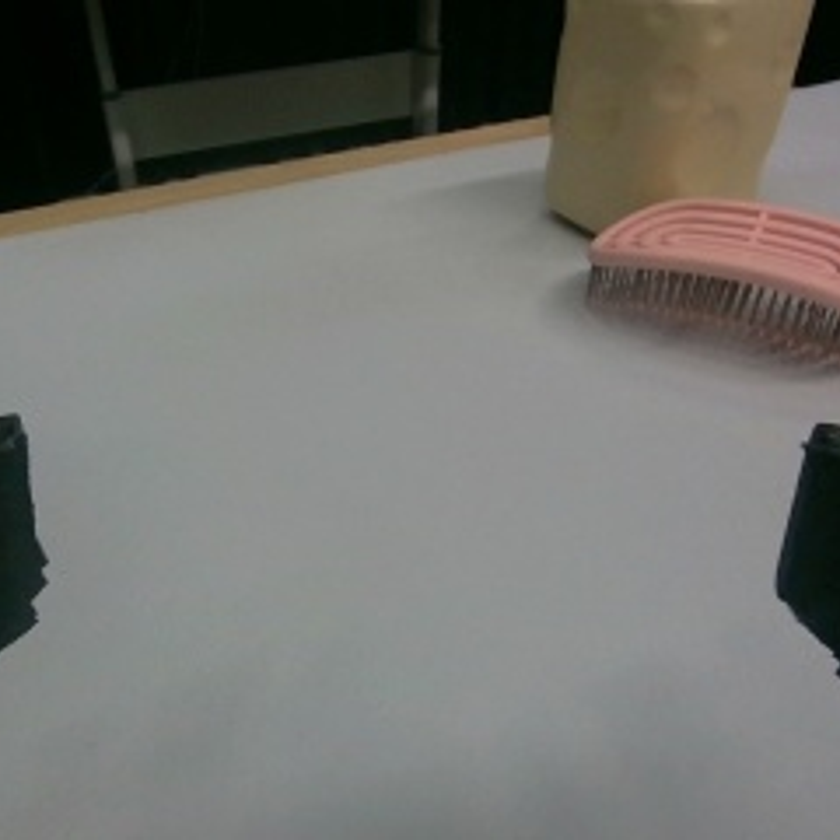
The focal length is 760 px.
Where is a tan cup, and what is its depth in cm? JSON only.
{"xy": [673, 64], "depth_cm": 30.9}
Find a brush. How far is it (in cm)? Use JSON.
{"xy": [754, 271], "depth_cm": 28.1}
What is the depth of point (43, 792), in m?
0.165
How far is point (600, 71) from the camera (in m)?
0.337
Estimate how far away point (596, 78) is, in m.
0.340
